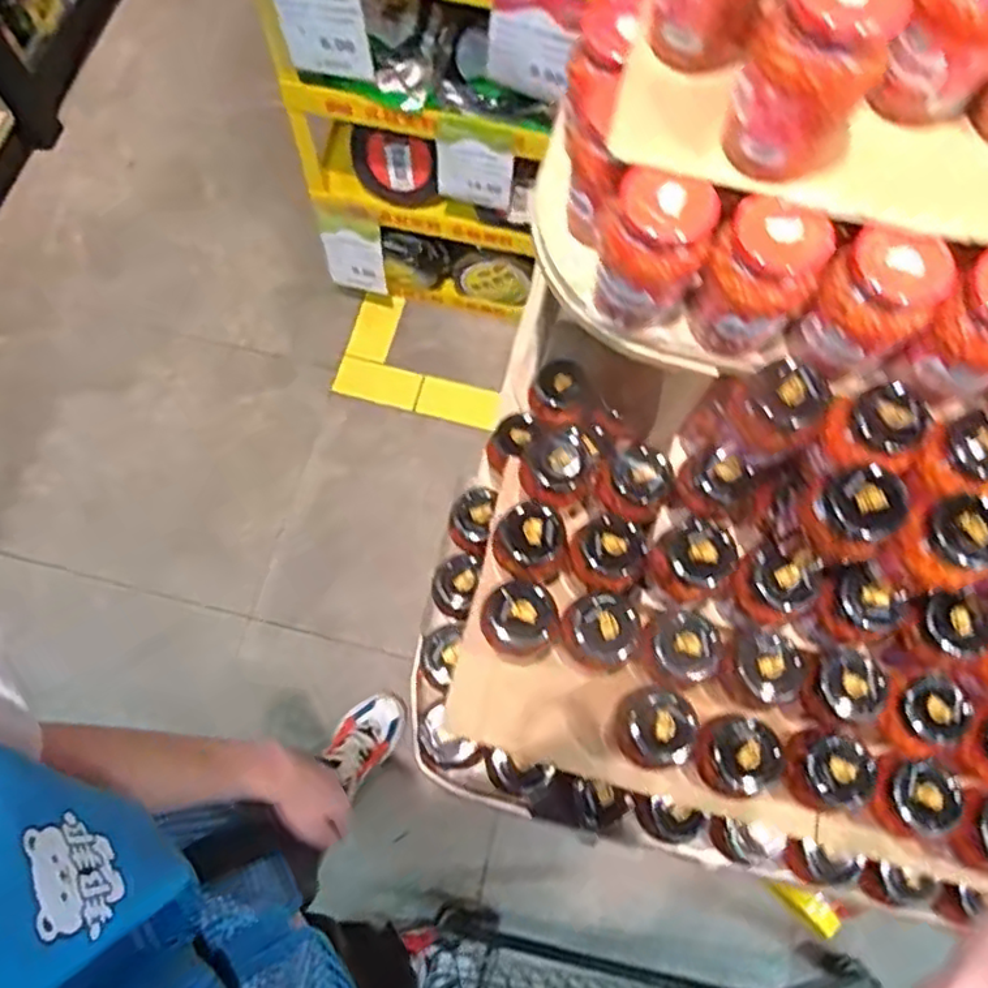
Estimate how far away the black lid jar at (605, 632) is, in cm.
67.8
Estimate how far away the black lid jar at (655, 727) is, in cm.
64.3
